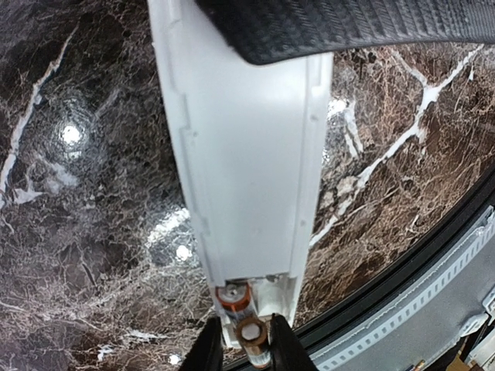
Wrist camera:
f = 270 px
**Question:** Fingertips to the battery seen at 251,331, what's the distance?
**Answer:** 1.8cm

